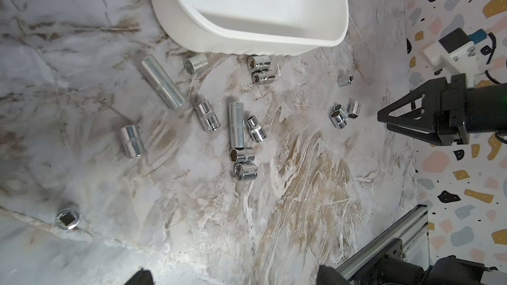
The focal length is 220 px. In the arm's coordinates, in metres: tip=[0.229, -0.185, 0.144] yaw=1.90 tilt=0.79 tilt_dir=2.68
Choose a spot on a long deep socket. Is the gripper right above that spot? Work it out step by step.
Long deep socket: at (156, 75)
Spot straight below the gripper: (152, 221)
Error right in the image ≈ -0.004 m
Error up in the image ≈ 0.122 m
Image right, in the arm's axes = (cos(yaw), sin(yaw)) = (cos(1.90), sin(1.90)) = (-0.323, 0.946)
Image up, in the arm's axes = (-sin(yaw), cos(yaw)) = (-0.946, -0.323)
Move = error right × image right + error up × image up = -0.004 × (-0.323, 0.946) + 0.122 × (-0.946, -0.323) = (-0.114, -0.043) m
Goal = tip + move = (0.229, -0.185) + (-0.114, -0.043) = (0.115, -0.228) m
Distance to move = √((-0.114)² + (-0.043)²) = 0.122 m
Lined up (within 0.02 m)? 0.122 ≥ 0.02, so no
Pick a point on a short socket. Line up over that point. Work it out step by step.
Short socket: at (244, 170)
Spot straight below the gripper: (152, 221)
Error right in the image ≈ 0.093 m
Error up in the image ≈ 0.043 m
Image right, in the arm's axes = (cos(yaw), sin(yaw)) = (cos(1.90), sin(1.90)) = (-0.323, 0.946)
Image up, in the arm's axes = (-sin(yaw), cos(yaw)) = (-0.946, -0.323)
Move = error right × image right + error up × image up = 0.093 × (-0.323, 0.946) + 0.043 × (-0.946, -0.323) = (-0.071, 0.074) m
Goal = tip + move = (0.229, -0.185) + (-0.071, 0.074) = (0.158, -0.111) m
Distance to move = √((-0.071)² + 0.074²) = 0.103 m
Already lined up (within 0.02 m)? 0.103 ≥ 0.02, so no
